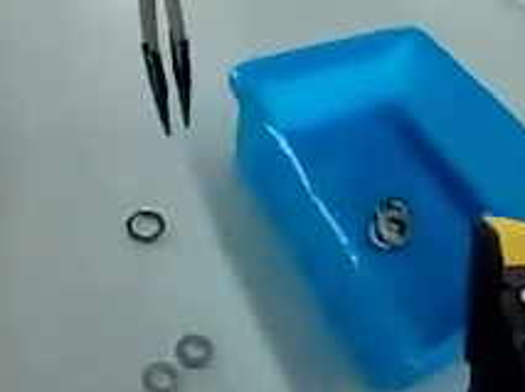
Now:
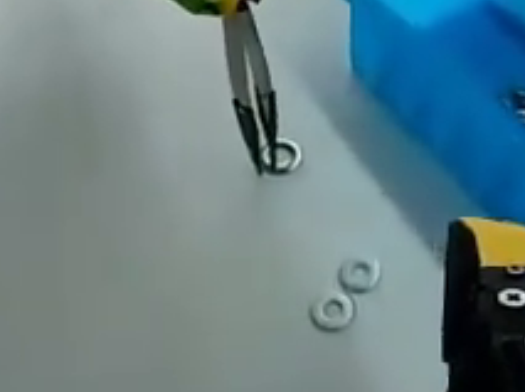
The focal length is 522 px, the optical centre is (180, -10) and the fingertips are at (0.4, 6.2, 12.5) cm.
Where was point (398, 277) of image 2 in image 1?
[230, 359]
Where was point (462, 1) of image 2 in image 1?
[360, 103]
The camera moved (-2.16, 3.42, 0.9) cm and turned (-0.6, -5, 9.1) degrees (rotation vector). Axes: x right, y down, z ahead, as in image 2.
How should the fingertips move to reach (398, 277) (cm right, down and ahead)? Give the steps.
Match in image 1: (230, 359)
Lens distortion: too large to triangulate
Depth: about 15.6 cm
Right of the camera: about 7.8 cm
Down from the camera: about 10.4 cm
Offset = (right, down, depth) - fingertips = (7.8, 10.4, 15.6) - (0.4, 6.2, 12.5) = (7.4, 4.2, 3.1) cm
Between the fingers? no
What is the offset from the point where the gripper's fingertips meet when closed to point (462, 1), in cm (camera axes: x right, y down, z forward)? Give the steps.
Match in image 1: (360, 103)
Lens distortion: too large to triangulate
Depth: about 26.6 cm
Right of the camera: about 16.0 cm
Down from the camera: about 0.6 cm
Offset = (right, down, depth) - fingertips = (16.0, 0.6, 26.6) - (0.4, 6.2, 12.5) = (15.6, -5.6, 14.1) cm
Between the fingers? no
